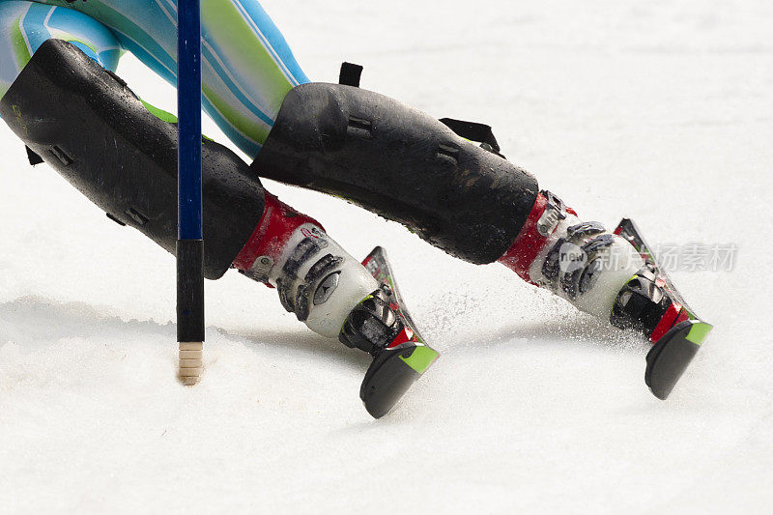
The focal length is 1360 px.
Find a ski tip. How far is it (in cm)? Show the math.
Pixel: (673, 356)
Endpoints: (650, 389), (699, 320)
Size in the image = √((699 - 650)² + (389 - 320)²) = 85 px
Real size ≈ 10.2 cm
Distance from the camera = focal length × real size / size in the image = 1360 × 10.2 / 85 = 163.2 cm
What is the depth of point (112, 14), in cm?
182.2
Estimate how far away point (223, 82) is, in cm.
178.8
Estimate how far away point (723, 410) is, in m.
1.609
